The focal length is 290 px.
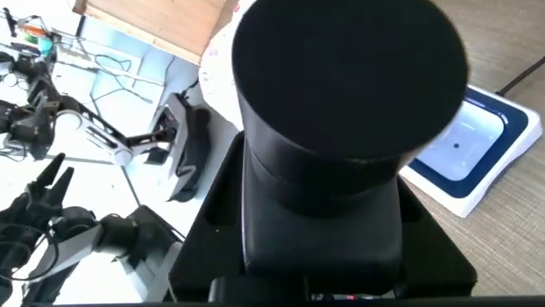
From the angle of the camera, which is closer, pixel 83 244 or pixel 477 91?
pixel 477 91

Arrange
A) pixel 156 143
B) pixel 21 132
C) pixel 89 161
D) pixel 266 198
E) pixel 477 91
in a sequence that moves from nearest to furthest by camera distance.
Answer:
1. pixel 266 198
2. pixel 477 91
3. pixel 21 132
4. pixel 156 143
5. pixel 89 161

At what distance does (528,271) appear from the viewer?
0.262 meters

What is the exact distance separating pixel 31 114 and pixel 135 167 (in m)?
1.130

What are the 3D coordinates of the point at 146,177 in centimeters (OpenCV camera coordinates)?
(-86.6, 16.6, 199.0)

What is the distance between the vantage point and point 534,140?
26.3 cm

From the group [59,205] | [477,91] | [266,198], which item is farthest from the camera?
[59,205]

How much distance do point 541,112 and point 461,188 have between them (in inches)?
4.52

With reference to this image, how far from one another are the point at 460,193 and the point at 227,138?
1.487 meters

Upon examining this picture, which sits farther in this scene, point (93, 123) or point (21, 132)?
point (93, 123)

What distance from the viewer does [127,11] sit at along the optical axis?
1.855 ft

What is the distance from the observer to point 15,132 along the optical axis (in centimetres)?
93.1

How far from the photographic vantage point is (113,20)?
565mm

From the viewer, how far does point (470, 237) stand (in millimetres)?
294

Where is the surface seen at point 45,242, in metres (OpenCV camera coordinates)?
(-0.403, 0.158, 0.510)

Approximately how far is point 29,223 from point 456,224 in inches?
25.01

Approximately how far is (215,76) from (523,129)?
1.348ft

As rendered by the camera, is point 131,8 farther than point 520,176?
Yes

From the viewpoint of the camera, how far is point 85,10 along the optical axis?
1.739 feet

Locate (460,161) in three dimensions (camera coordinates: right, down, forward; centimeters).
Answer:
(17.0, 0.7, 25.6)

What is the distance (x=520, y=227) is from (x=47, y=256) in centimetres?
67.8

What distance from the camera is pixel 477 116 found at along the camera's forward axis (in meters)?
0.249

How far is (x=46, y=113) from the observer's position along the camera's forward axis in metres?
1.058
